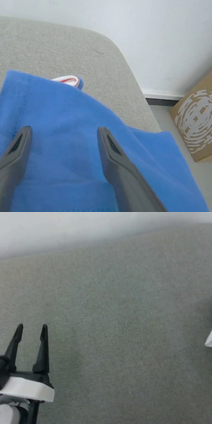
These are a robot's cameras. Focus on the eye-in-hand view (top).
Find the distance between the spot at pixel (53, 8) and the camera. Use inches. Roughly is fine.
approx. 17 inches
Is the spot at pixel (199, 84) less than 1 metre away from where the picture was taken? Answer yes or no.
yes
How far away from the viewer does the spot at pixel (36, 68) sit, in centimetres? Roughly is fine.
approx. 22 centimetres
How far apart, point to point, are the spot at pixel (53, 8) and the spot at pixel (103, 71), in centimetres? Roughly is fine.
approx. 27 centimetres
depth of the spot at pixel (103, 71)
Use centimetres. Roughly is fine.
approx. 29 centimetres
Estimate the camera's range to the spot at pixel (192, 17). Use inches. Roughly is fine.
approx. 23 inches
